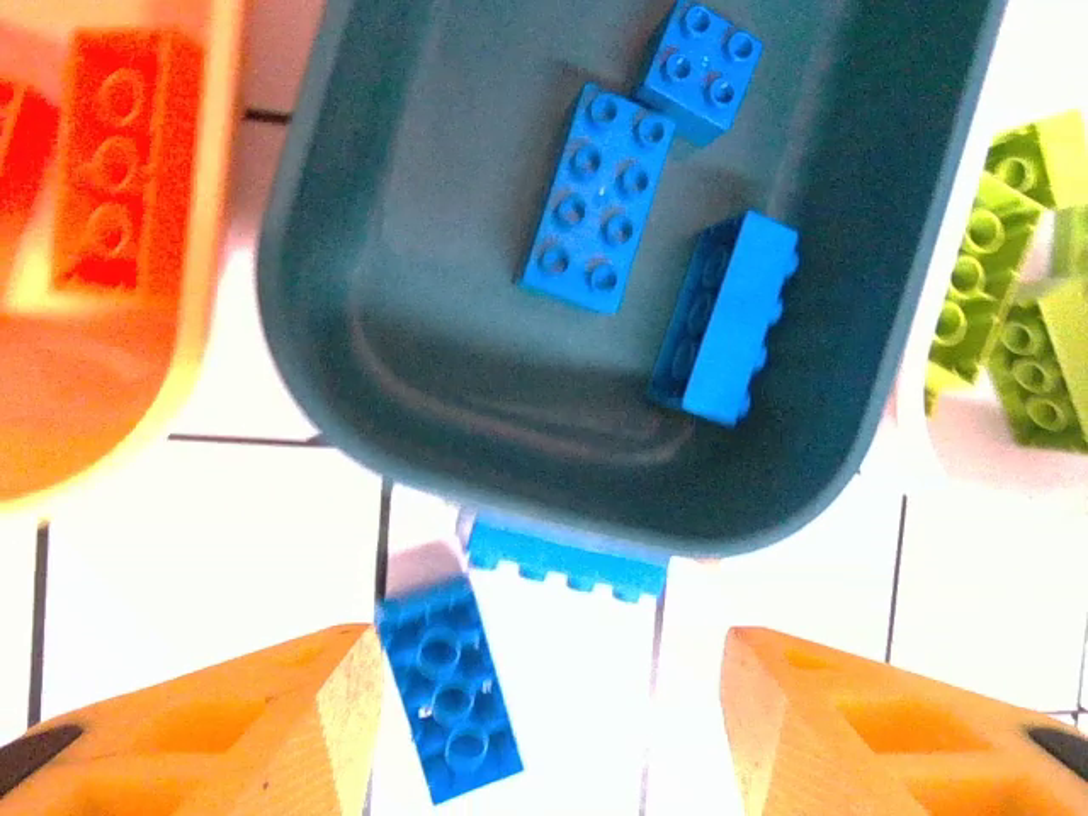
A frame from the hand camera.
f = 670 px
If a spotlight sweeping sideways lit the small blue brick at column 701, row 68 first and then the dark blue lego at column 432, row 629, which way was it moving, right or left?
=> left
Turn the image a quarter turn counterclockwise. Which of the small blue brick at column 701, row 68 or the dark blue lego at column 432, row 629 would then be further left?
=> the small blue brick
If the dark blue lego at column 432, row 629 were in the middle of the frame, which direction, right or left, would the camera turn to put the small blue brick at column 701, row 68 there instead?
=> right
